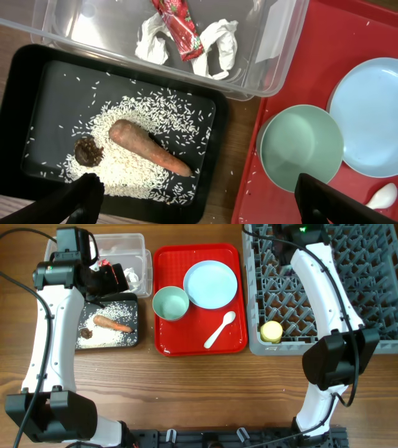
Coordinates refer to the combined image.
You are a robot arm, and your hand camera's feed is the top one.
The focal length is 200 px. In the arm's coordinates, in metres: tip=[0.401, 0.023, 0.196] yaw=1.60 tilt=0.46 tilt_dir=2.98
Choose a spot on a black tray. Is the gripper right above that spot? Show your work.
Black tray: pixel (37, 93)
Spot straight below the gripper: (185, 135)
Error right in the picture ≈ -0.203 m
Error up in the picture ≈ 0.057 m
Picture right, in the arm's axes = (cos(yaw), sin(yaw)) = (cos(1.60), sin(1.60)) = (-0.029, 1.000)
Picture up, in the arm's axes = (-sin(yaw), cos(yaw)) = (-1.000, -0.029)
Move = error right × picture right + error up × picture up = -0.203 × (-0.029, 1.000) + 0.057 × (-1.000, -0.029) = (-0.051, -0.205) m
Target = tip + move = (0.401, 0.023) + (-0.051, -0.205) = (0.350, -0.182) m
Distance to move = √((-0.051)² + (-0.205)²) = 0.211 m
Lined up (within 0.02 m)? 0.211 ≥ 0.02, so no
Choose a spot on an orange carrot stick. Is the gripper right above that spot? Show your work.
Orange carrot stick: pixel (149, 146)
Spot straight below the gripper: (185, 135)
Error right in the picture ≈ -0.047 m
Error up in the picture ≈ -0.012 m
Picture right, in the arm's axes = (cos(yaw), sin(yaw)) = (cos(1.60), sin(1.60)) = (-0.029, 1.000)
Picture up, in the arm's axes = (-sin(yaw), cos(yaw)) = (-1.000, -0.029)
Move = error right × picture right + error up × picture up = -0.047 × (-0.029, 1.000) + (-0.012) × (-1.000, -0.029) = (0.013, -0.047) m
Target = tip + move = (0.401, 0.023) + (0.013, -0.047) = (0.414, -0.024) m
Distance to move = √(0.013² + (-0.047)²) = 0.049 m
Lined up (within 0.02 m)? 0.049 ≥ 0.02, so no
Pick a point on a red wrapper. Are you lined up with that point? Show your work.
Red wrapper: pixel (180, 28)
Spot straight below the gripper: (185, 135)
Error right in the picture ≈ -0.009 m
Error up in the picture ≈ 0.143 m
Picture right, in the arm's axes = (cos(yaw), sin(yaw)) = (cos(1.60), sin(1.60)) = (-0.029, 1.000)
Picture up, in the arm's axes = (-sin(yaw), cos(yaw)) = (-1.000, -0.029)
Move = error right × picture right + error up × picture up = -0.009 × (-0.029, 1.000) + 0.143 × (-1.000, -0.029) = (-0.143, -0.013) m
Target = tip + move = (0.401, 0.023) + (-0.143, -0.013) = (0.258, 0.010) m
Distance to move = √((-0.143)² + (-0.013)²) = 0.144 m
Lined up (within 0.02 m)? 0.144 ≥ 0.02, so no
